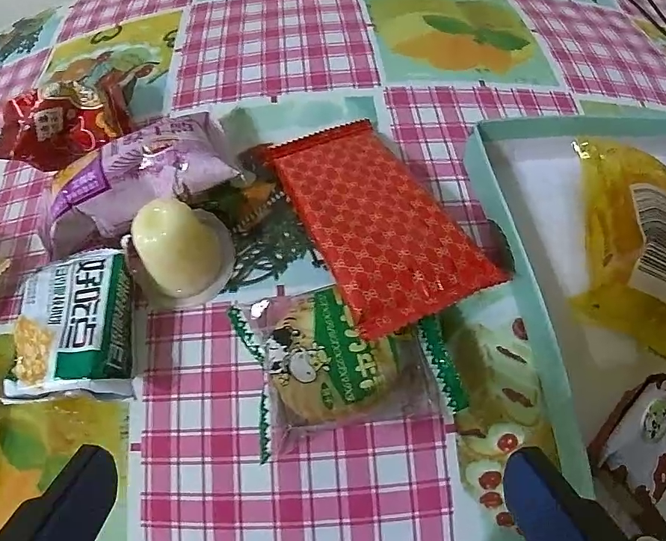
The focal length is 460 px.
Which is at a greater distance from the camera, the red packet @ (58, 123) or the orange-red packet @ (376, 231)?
The red packet

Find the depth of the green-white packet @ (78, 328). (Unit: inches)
6in

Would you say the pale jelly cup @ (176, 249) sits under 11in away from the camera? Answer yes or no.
Yes

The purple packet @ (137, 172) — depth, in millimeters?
189mm

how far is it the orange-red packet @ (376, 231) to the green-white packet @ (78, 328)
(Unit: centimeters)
12cm

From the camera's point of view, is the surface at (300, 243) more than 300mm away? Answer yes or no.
No

